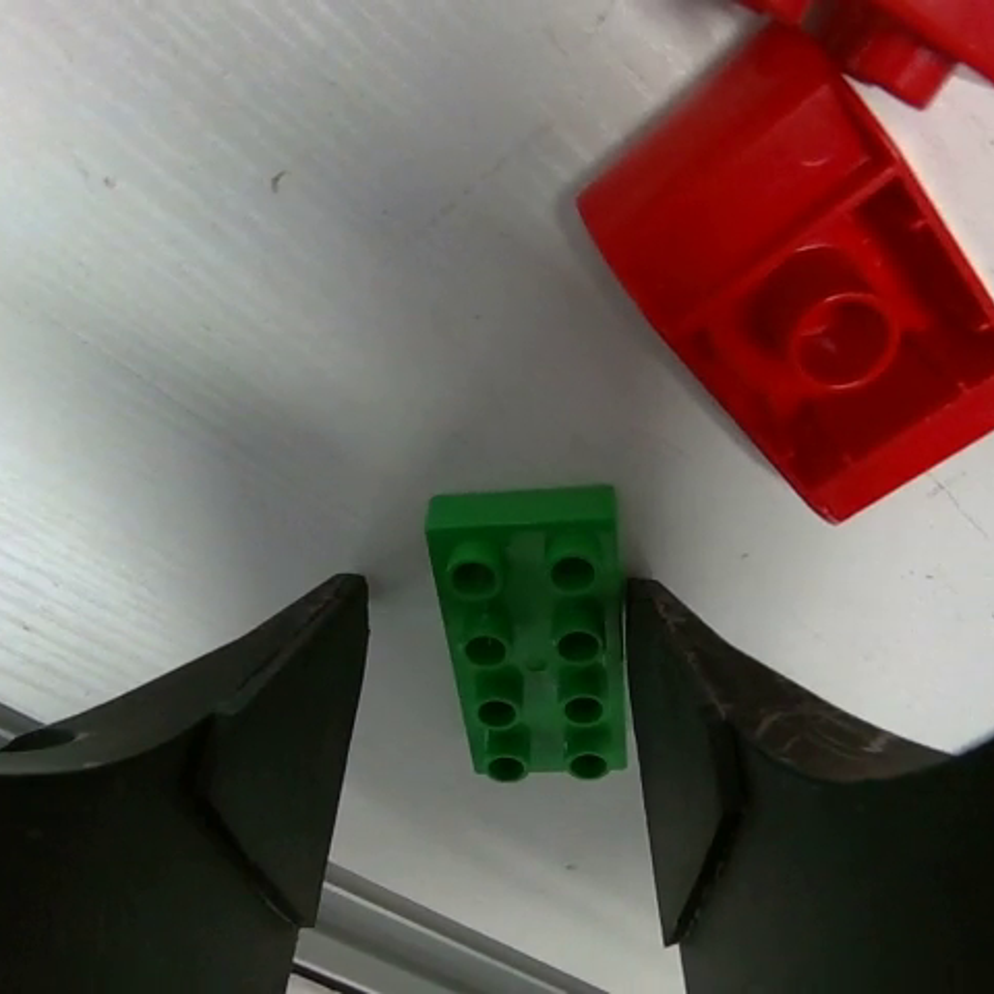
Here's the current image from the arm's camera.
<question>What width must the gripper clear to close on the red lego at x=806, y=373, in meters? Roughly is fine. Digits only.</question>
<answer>0.03</answer>
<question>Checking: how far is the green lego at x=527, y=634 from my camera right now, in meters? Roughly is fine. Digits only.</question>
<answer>0.15</answer>
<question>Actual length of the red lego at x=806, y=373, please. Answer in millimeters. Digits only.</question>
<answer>58</answer>
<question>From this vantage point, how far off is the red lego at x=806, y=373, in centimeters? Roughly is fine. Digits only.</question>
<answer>10</answer>
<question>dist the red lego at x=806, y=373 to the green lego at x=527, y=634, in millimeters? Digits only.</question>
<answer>69</answer>
